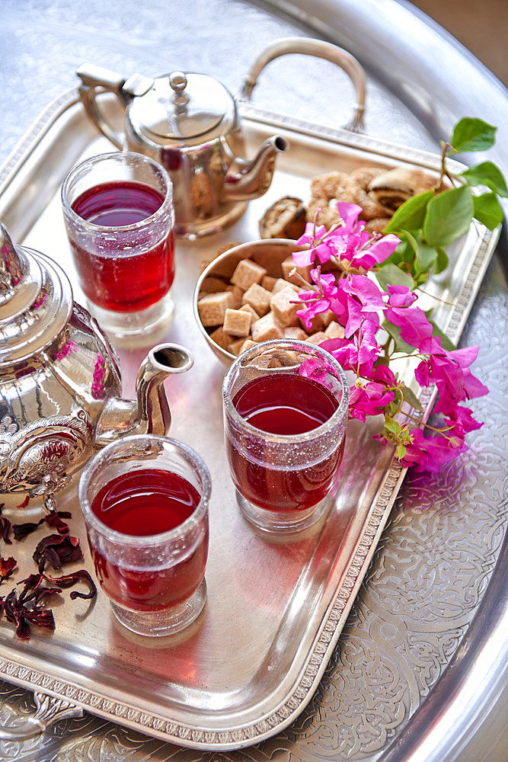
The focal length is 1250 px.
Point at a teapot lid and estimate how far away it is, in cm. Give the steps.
Pixel: (183, 109)
Edges: (129, 113), (235, 106)
Span in the image = sqrt((235 - 129)^2 + (113 - 106)^2) = 106 px
Actual span ≈ 6.4 cm
Depth = focal length * actual span / span in the image = 1250 * 6.4 / 106 = 75.5 cm
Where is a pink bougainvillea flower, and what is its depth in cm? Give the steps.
Pixel: (366, 340)
Edges: (321, 225), (453, 456)
Span in the image = sqrt((453 - 321)^2 + (456 - 225)^2) = 266 px
Actual span ≈ 14.0 cm
Depth = focal length * actual span / span in the image = 1250 * 14.0 / 266 = 65.8 cm
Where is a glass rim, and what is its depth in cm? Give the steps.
Pixel: (146, 537)
Edges: (79, 499), (210, 485)
Span in the image = sqrt((210 - 79)^2 + (499 - 485)^2) = 132 px
Actual span ≈ 6.1 cm
Depth = focal length * actual span / span in the image = 1250 * 6.1 / 132 = 57.8 cm
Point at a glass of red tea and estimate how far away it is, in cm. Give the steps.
Pixel: (148, 530)
Edges: (137, 436), (160, 634)
Span in the image = sqrt((160 - 137)^2 + (634 - 436)^2) = 199 px
Actual span ≈ 9.6 cm
Depth = focal length * actual span / span in the image = 1250 * 9.6 / 199 = 60.3 cm
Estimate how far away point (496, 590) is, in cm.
65.2
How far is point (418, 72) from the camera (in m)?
0.888
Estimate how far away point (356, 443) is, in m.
0.697
